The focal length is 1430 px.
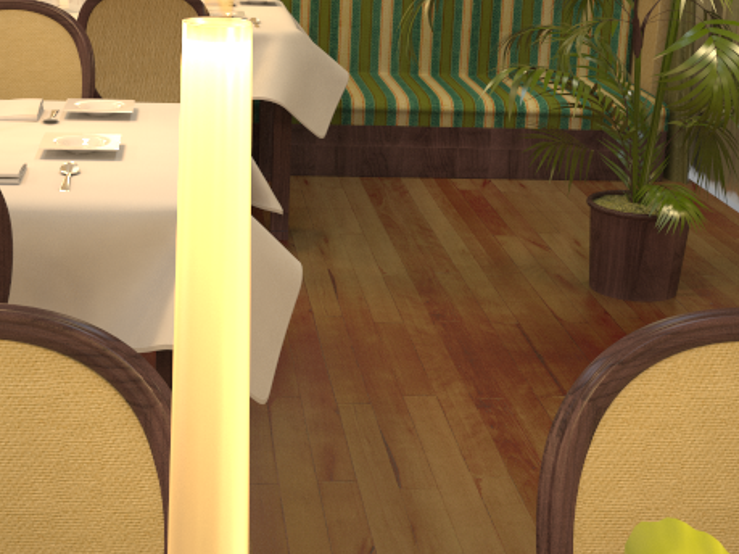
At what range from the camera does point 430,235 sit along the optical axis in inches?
209

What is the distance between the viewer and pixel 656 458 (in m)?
1.43

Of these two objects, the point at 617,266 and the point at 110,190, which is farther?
the point at 617,266

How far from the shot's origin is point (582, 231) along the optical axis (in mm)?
5476

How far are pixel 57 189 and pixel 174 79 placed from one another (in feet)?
6.73

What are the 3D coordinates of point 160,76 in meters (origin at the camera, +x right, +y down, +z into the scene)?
(-0.68, -0.65, 4.61)

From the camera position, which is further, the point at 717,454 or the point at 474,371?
the point at 474,371

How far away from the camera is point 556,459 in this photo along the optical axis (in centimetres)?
141

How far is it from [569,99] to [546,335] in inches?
88.7

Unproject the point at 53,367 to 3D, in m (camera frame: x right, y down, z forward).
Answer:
(-0.30, 0.09, 1.37)

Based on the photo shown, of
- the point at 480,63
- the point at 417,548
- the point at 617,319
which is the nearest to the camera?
the point at 417,548

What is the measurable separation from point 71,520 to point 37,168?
1.53 meters

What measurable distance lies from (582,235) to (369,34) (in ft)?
5.78

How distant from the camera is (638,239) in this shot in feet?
15.0

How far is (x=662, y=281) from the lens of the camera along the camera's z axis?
15.2 feet

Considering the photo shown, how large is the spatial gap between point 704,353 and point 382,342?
2725mm

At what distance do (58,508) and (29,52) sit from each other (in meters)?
2.66

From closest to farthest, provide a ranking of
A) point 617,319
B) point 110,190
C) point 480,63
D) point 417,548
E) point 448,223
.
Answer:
point 110,190 → point 417,548 → point 617,319 → point 448,223 → point 480,63

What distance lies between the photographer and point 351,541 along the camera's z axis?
117 inches

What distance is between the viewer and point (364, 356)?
403cm

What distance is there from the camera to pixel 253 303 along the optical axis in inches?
103

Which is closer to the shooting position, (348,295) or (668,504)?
(668,504)

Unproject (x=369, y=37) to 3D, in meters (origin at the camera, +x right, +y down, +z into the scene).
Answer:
(0.00, -1.12, 6.64)
